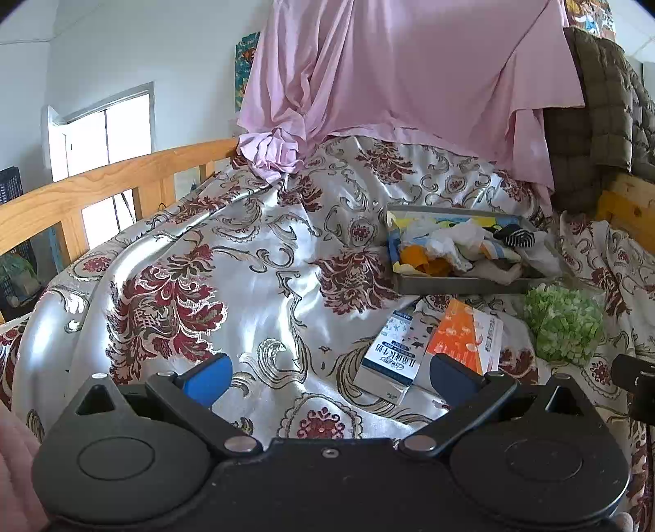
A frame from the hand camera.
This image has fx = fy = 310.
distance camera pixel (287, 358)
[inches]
Roughly 11.1 inches.
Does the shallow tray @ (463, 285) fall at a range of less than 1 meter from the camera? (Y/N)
Y.
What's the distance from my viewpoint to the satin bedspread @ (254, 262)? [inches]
Its depth is about 14.6 inches.
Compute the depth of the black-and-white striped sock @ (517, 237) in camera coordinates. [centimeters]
42.1 centimeters from the camera.
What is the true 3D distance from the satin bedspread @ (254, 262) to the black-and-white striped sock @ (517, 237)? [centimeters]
About 39.7 centimeters apart.
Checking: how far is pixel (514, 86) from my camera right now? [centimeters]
About 72.8 centimeters.
